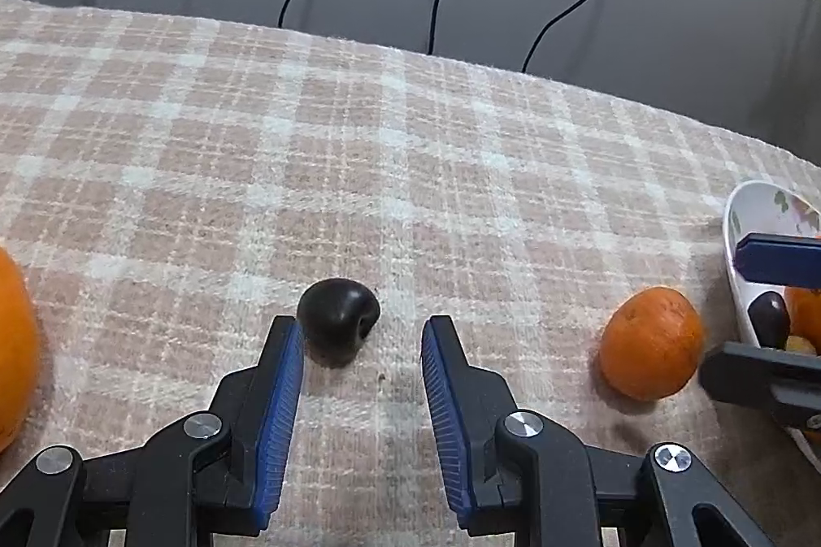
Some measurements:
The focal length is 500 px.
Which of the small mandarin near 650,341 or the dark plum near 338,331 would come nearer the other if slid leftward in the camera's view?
The small mandarin
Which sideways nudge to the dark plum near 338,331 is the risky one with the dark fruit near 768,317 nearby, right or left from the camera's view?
Right
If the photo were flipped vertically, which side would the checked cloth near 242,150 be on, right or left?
Left
